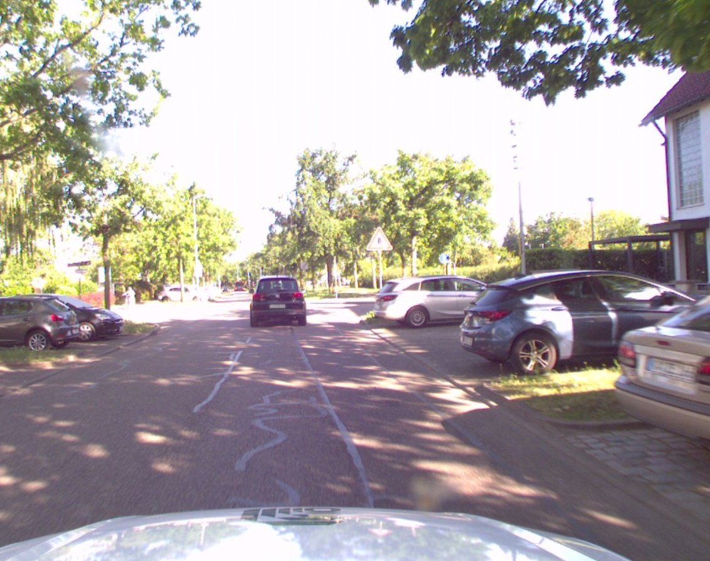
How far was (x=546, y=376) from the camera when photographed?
28.2 ft

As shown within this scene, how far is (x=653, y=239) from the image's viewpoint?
27.5 meters

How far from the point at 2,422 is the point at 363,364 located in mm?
5940

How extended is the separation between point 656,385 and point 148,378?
754cm

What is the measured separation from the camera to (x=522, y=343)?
30.4 ft

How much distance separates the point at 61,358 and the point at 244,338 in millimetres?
4655

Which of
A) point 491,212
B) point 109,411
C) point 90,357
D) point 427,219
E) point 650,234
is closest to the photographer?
point 109,411

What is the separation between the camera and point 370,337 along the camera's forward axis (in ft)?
52.1

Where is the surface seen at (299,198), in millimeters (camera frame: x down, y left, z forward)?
(-6203, 4550, 46435)

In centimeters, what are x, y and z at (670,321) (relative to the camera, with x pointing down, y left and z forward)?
(33, -252, 534)

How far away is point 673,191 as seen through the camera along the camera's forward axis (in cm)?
2316

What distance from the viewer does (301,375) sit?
9.54 metres

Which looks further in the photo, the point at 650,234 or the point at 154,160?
the point at 650,234

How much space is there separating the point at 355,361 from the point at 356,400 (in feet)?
11.5

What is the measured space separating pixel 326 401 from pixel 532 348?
3460 millimetres

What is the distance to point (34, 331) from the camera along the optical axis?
14.5 metres

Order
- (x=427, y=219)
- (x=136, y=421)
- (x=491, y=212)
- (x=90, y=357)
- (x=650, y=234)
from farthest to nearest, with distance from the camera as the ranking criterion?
(x=491, y=212), (x=650, y=234), (x=427, y=219), (x=90, y=357), (x=136, y=421)

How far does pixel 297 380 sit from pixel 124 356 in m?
6.27

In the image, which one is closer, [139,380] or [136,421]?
[136,421]

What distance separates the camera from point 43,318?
47.6 ft

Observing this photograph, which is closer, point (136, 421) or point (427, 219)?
point (136, 421)

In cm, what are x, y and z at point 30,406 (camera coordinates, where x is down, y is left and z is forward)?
(171, 450, 792)

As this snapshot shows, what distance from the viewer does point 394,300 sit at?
17966mm
